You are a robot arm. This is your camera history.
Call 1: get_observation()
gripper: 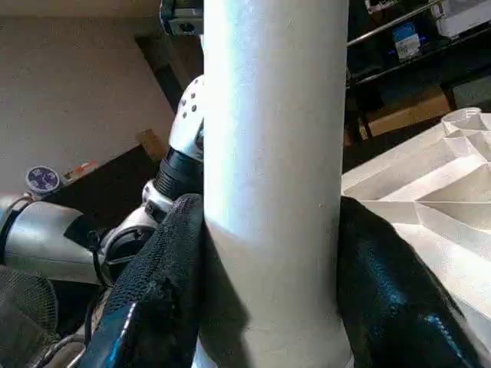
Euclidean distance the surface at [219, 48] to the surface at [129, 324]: 7.0cm
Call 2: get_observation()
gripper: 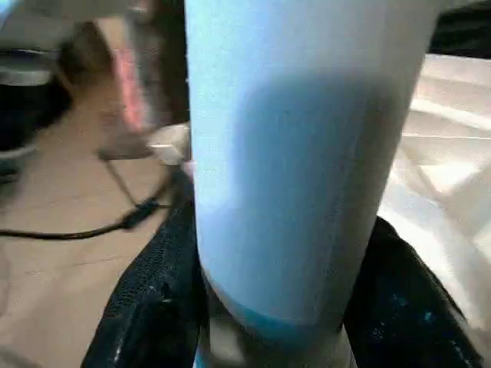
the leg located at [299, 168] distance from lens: 5.4cm
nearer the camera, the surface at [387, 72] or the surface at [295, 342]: The surface at [387, 72]
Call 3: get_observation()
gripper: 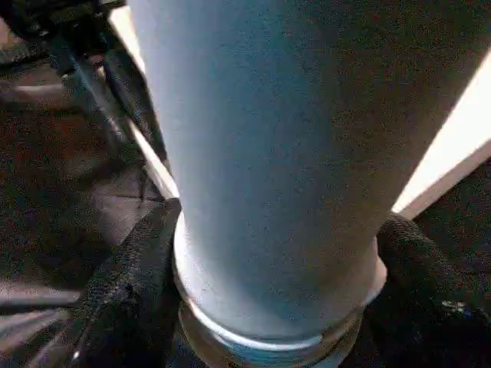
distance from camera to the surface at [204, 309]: 7.1cm
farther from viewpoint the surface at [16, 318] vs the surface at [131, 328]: The surface at [16, 318]
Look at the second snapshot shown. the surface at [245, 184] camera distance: 5.8cm
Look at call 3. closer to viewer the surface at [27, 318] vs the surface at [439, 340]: The surface at [439, 340]
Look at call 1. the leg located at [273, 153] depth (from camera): 7.7cm
